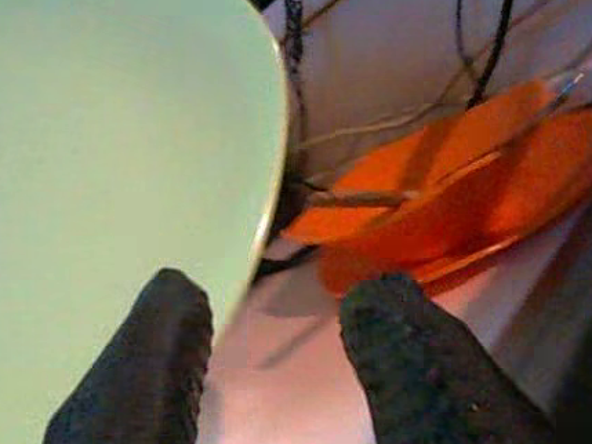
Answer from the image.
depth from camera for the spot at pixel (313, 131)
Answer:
about 665 millimeters
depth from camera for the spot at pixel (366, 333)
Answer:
about 91 millimeters
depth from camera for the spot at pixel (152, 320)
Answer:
about 78 millimeters
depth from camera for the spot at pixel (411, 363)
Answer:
about 75 millimeters
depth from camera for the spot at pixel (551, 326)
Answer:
about 262 millimeters
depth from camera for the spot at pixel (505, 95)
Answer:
about 399 millimeters
